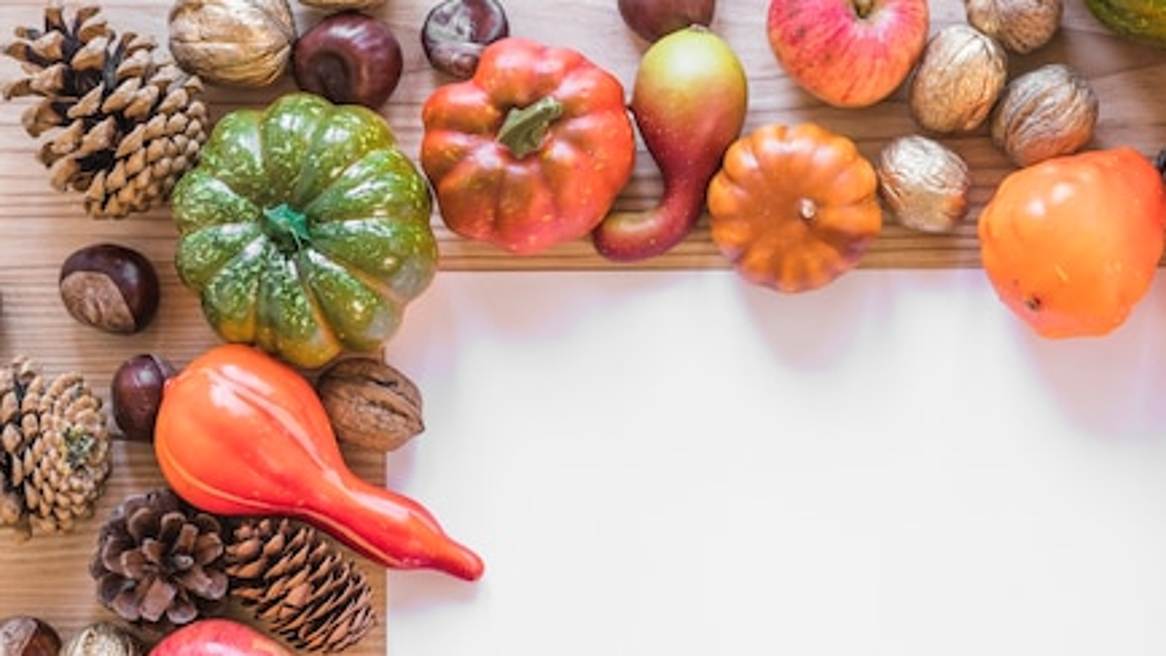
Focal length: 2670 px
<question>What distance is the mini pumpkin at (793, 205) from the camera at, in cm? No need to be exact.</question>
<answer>86cm</answer>
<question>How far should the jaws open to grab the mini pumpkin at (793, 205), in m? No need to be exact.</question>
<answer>0.05m</answer>
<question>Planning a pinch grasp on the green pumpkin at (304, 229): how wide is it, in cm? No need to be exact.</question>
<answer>8cm</answer>
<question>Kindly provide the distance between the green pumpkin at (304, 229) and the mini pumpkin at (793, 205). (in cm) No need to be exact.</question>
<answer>16cm</answer>
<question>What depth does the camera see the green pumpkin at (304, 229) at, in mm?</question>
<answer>845mm</answer>
